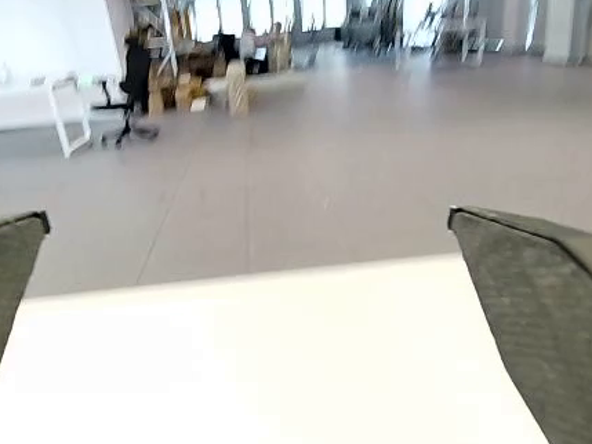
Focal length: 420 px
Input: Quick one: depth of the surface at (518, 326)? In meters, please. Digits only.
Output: 0.076
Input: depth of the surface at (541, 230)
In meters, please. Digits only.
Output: 0.071
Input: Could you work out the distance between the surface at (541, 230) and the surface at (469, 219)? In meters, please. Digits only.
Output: 0.019
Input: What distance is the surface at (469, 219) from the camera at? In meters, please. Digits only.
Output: 0.089
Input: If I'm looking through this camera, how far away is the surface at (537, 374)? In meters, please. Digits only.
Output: 0.072
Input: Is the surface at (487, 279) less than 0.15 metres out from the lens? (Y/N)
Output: Y
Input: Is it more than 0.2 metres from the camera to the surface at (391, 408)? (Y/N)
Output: Y
